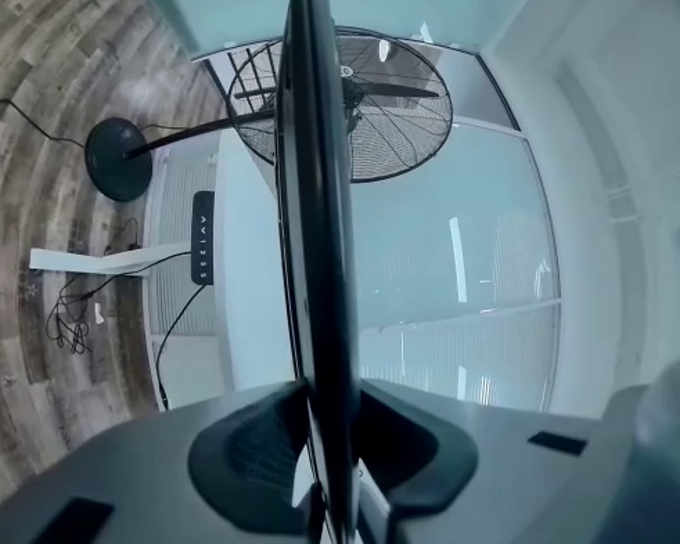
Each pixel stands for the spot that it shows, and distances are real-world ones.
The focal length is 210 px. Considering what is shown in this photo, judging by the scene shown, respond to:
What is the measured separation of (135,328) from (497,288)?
1.790m

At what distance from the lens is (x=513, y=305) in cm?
93.9

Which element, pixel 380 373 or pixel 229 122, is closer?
pixel 229 122

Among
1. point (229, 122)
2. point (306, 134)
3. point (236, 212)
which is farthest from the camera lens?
point (229, 122)

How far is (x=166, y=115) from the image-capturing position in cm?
88.3

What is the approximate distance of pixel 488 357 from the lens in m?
0.905

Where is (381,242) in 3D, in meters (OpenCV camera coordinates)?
(0.181, -0.126, 0.897)

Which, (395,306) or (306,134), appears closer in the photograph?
(306,134)

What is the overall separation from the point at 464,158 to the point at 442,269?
641 mm

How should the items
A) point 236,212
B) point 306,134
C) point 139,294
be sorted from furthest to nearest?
point 139,294 → point 236,212 → point 306,134

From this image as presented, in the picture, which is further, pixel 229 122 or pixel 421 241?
pixel 421 241

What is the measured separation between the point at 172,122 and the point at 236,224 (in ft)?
4.752

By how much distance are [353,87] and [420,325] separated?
3.121ft

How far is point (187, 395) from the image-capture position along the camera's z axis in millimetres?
785

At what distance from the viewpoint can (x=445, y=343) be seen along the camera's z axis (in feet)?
2.909

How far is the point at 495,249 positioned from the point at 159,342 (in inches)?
68.57

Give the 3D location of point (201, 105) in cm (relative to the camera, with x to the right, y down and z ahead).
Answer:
(-110.9, -138.1, 124.2)

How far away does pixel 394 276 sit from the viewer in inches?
35.01

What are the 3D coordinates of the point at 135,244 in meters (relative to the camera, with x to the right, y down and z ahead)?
(-0.987, -0.141, 0.747)

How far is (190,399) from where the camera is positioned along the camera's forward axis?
0.784 meters

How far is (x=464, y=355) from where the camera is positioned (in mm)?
893

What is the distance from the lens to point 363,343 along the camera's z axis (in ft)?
2.809

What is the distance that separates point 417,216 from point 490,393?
101.1 cm
